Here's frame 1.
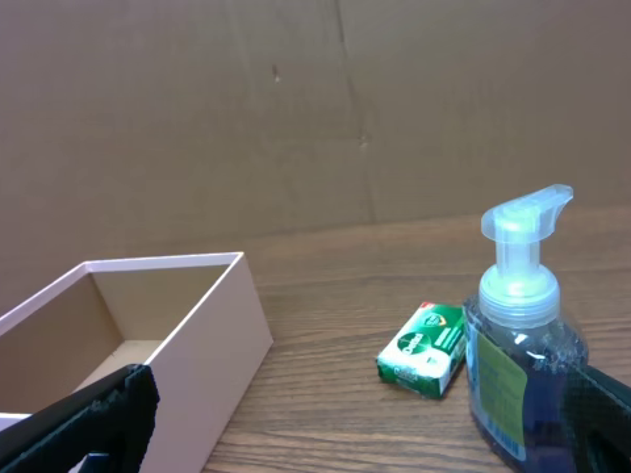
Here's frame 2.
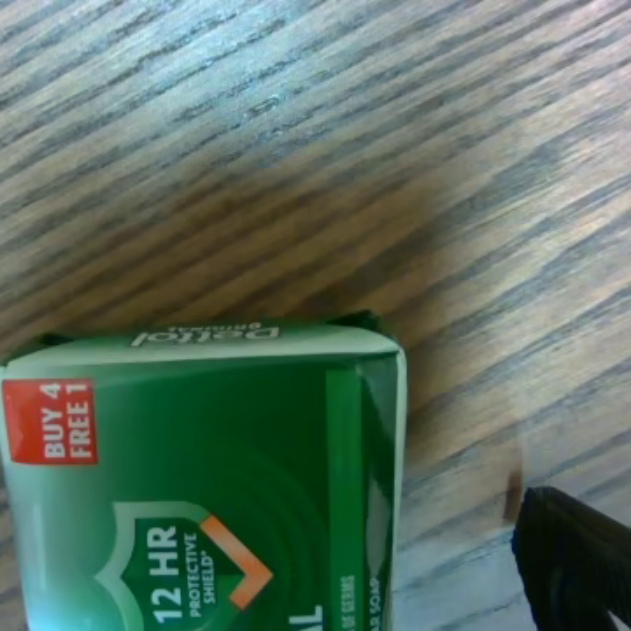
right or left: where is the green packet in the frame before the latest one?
right
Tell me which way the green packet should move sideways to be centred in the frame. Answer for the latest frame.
right
